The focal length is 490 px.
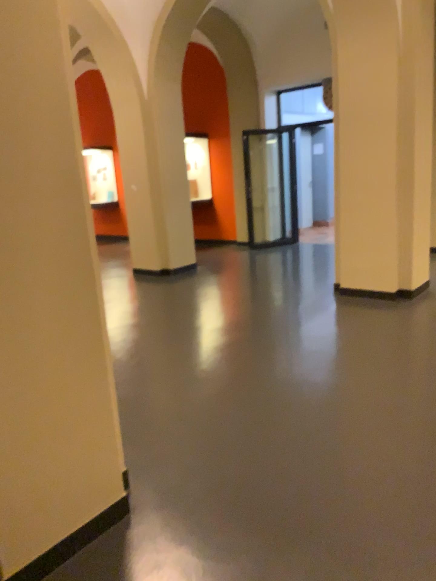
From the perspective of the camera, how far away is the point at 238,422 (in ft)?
9.15

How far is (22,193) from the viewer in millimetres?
1585

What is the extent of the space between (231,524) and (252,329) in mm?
2511

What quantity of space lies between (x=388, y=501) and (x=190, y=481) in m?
0.87

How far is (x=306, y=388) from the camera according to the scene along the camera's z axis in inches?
125

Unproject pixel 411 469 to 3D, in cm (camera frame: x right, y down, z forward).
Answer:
(89, 85, 224)

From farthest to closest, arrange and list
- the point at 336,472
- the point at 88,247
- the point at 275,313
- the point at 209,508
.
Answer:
the point at 275,313 → the point at 336,472 → the point at 209,508 → the point at 88,247

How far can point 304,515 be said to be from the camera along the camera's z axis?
2.00 metres

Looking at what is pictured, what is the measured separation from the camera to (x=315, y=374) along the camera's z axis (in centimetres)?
337

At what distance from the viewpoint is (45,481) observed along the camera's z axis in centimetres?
175

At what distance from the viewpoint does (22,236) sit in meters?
1.60

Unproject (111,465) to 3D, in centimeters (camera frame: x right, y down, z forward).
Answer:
(-43, 74, 200)

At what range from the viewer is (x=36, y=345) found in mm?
1672

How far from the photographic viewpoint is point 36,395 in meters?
1.69

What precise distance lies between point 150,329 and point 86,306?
276cm

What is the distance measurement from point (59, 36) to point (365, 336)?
3.23 m

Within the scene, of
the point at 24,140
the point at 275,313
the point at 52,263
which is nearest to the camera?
the point at 24,140

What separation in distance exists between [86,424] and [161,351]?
6.91 feet

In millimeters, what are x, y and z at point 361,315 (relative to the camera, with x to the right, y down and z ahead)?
(1368, 298, 4641)

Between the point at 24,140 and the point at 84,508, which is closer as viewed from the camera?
the point at 24,140

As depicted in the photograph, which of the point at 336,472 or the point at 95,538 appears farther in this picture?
the point at 336,472

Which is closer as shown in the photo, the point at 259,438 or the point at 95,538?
the point at 95,538

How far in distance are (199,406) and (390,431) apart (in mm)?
1111
